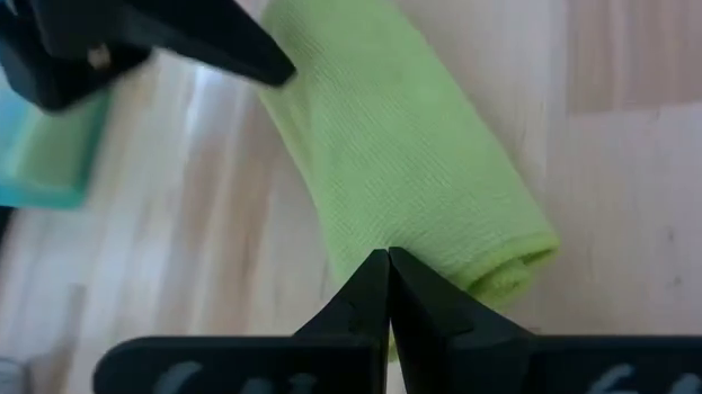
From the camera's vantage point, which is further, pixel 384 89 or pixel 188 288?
pixel 188 288

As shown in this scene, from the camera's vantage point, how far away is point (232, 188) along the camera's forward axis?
0.726 feet

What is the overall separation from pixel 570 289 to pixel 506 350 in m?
0.097

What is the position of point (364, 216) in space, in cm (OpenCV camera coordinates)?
(0.4, 0.6, 11.9)

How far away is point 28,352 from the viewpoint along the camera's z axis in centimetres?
31.6

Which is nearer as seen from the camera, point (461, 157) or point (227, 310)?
point (461, 157)

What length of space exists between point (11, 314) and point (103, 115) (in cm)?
22.0

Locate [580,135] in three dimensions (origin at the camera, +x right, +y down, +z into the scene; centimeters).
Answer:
(8.1, -2.2, 12.7)

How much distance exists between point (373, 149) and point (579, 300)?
0.083 metres

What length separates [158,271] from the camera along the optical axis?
0.243m

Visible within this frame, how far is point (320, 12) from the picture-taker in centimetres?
14.0

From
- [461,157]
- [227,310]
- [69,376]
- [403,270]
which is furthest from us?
[69,376]

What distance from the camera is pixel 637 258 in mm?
111

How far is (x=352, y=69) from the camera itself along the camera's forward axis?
133mm

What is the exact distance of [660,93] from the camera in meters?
0.118

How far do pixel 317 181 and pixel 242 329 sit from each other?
0.104m

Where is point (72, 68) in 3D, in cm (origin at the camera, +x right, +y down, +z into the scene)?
(-11.2, -5.2, 14.6)

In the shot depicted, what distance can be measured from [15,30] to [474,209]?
0.166 metres

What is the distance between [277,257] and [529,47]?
0.487ft

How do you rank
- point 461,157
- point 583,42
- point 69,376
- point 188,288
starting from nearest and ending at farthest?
point 461,157
point 583,42
point 188,288
point 69,376

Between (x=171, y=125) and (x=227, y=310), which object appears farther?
(x=171, y=125)

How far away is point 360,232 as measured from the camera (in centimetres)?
11.9

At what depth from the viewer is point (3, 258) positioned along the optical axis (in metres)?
0.403
